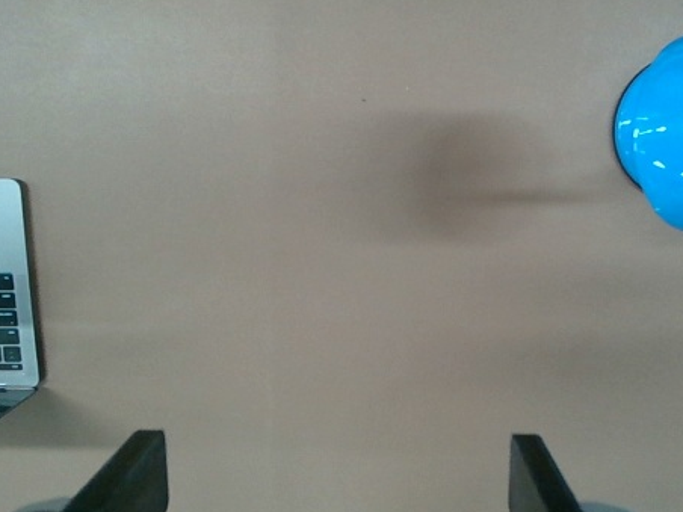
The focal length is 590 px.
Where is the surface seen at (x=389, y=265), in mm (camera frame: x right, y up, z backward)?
(48, -9, -579)

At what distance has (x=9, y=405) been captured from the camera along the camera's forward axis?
588mm

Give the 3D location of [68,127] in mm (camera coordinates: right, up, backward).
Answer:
(-258, 122, -567)

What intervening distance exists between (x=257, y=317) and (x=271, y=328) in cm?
1.7

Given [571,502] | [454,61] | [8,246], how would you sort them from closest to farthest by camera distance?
[571,502]
[454,61]
[8,246]

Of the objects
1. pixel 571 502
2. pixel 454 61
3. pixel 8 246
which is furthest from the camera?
pixel 8 246

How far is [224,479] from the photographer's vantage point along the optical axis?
2.084 ft

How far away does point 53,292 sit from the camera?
601 mm

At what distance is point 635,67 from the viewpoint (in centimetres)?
52.8

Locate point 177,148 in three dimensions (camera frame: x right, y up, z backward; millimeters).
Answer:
(-156, 103, -566)

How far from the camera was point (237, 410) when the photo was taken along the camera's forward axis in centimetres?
61.8

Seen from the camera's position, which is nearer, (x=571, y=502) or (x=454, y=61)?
(x=571, y=502)

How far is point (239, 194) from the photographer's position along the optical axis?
57.2 centimetres

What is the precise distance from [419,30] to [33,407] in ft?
1.78

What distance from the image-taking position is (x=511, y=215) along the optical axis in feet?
1.85

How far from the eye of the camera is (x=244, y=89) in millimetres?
551

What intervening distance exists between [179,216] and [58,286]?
142 mm

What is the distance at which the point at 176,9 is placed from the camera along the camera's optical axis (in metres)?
0.54

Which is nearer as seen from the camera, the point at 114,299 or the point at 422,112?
the point at 422,112

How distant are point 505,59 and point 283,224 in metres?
0.26

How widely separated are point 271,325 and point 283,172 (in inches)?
6.05

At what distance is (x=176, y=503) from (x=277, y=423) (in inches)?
5.66
